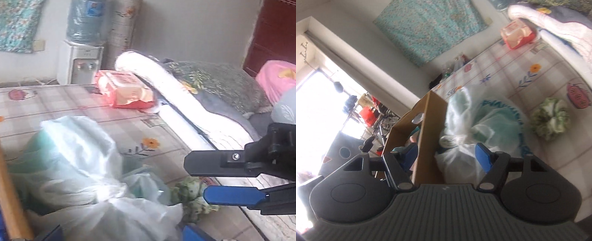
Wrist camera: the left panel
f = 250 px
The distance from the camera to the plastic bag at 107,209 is 23.8 centimetres.
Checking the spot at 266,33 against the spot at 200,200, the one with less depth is the spot at 200,200.
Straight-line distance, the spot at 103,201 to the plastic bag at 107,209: 1.0 centimetres.
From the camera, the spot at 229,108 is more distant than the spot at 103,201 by 33.7 centimetres.
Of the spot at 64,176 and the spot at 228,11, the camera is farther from the spot at 228,11.
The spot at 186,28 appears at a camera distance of 227.8 centimetres.
